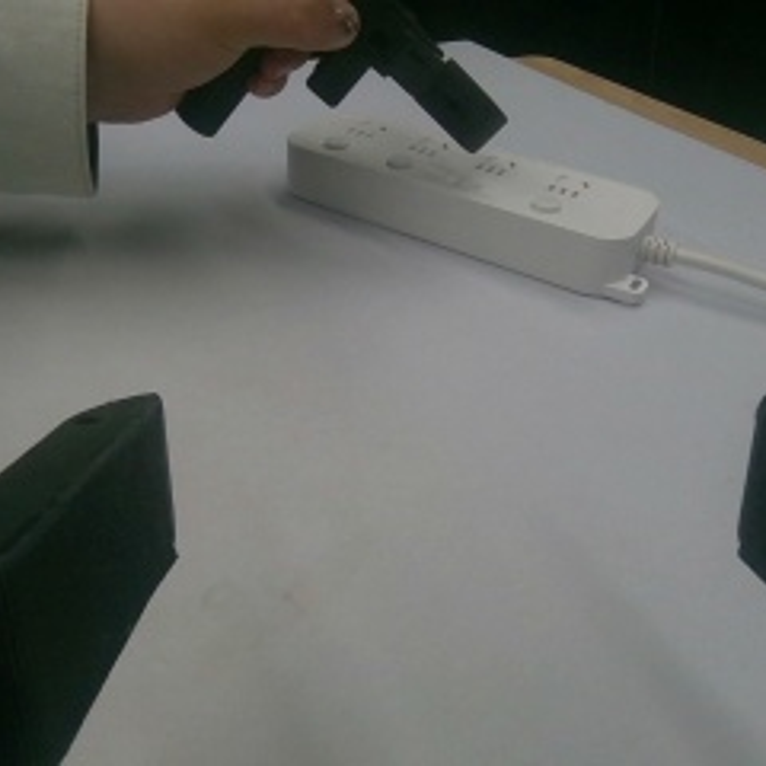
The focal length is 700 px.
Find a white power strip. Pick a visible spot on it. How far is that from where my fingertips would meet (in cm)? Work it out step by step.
Where the fingertips would meet: pixel (436, 423), depth ≈ 11.2 cm
White power strip: pixel (515, 212), depth ≈ 33.0 cm
Ahead = object depth - fingertip depth = 33.0 - 11.2 = 21.8 cm
Right of the fingertips ≈ 5.5 cm
Down from the fingertips ≈ -8.7 cm
Straight-line distance = √(ahead² + right² + down²) = √(21.8² + 5.5² + (-8.7)²) = 24.1 cm
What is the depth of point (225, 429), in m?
0.25
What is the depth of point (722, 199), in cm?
43.0
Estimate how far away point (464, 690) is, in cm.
17.9
